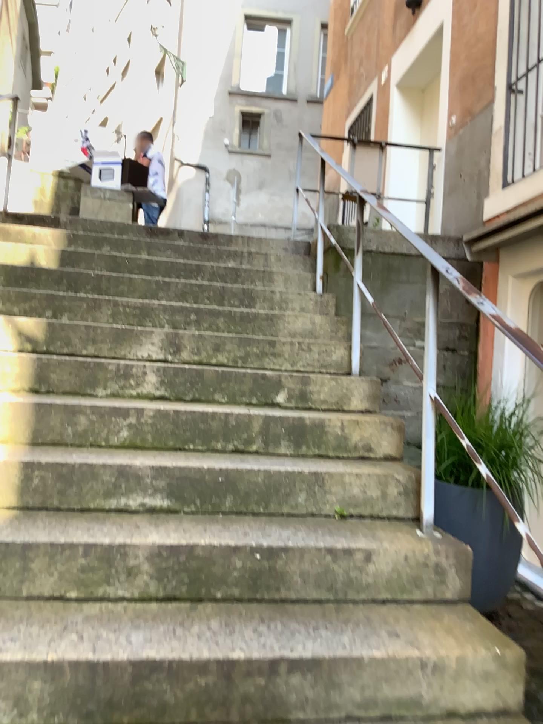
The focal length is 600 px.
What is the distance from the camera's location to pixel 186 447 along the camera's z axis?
7.60 feet

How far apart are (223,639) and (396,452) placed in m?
1.21

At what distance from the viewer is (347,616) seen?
1.71 metres

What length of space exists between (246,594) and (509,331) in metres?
1.05

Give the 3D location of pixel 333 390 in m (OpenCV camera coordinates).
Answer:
(0.29, 0.14, 2.81)

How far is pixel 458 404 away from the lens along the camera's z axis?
3.18 m

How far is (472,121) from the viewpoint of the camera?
14.8ft

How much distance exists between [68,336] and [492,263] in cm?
272

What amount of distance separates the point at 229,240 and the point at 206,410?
2.32 metres

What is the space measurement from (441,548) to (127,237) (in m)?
3.37

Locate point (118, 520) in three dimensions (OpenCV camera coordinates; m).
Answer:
(-0.49, 0.51, 1.92)

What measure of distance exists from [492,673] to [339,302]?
8.68ft

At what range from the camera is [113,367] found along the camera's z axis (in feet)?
8.96

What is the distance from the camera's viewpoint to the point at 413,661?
152cm

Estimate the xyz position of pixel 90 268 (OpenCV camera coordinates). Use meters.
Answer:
(-1.14, -0.57, 3.75)

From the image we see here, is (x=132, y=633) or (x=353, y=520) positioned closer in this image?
(x=132, y=633)

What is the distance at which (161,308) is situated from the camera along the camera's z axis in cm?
331

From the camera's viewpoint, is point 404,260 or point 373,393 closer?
point 373,393

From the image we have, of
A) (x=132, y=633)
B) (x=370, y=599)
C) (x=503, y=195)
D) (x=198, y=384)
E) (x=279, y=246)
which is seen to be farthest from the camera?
(x=279, y=246)

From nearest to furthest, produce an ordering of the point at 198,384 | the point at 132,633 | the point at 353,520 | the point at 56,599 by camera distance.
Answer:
the point at 132,633
the point at 56,599
the point at 353,520
the point at 198,384

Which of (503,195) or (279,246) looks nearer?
(503,195)

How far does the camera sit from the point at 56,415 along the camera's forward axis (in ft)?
7.59

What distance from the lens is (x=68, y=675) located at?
138 centimetres
